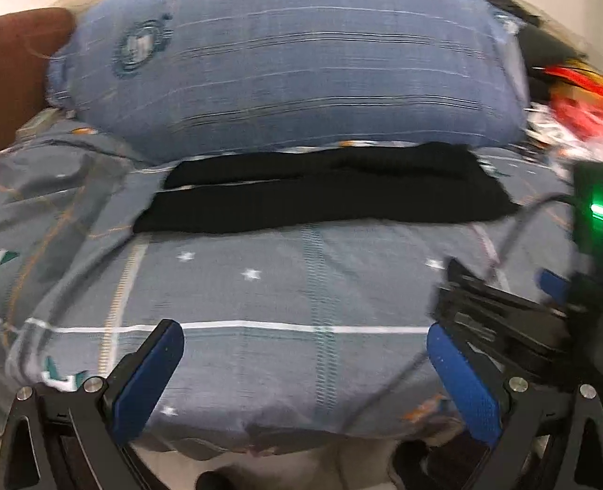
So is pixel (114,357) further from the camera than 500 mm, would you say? no
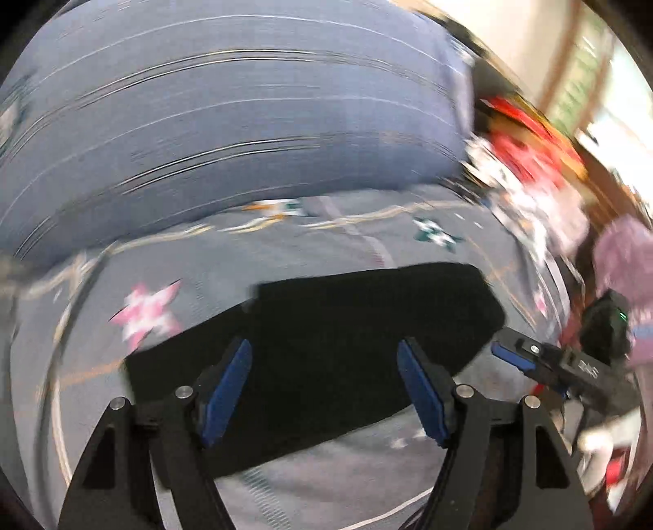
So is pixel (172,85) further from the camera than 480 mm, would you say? no
